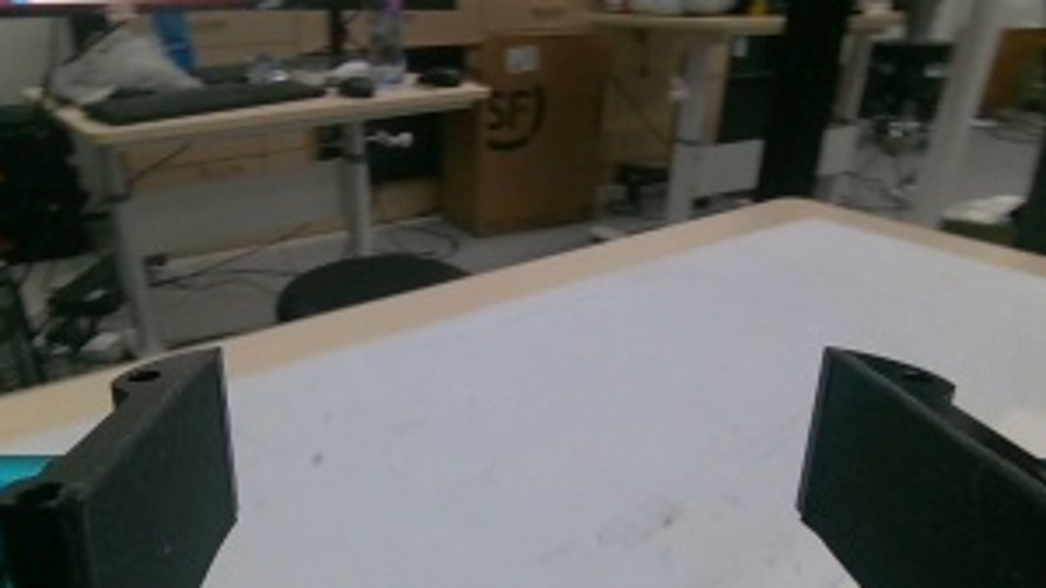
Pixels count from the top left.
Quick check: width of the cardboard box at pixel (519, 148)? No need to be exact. 58 cm.
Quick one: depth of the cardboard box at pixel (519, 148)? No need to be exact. 269 cm.
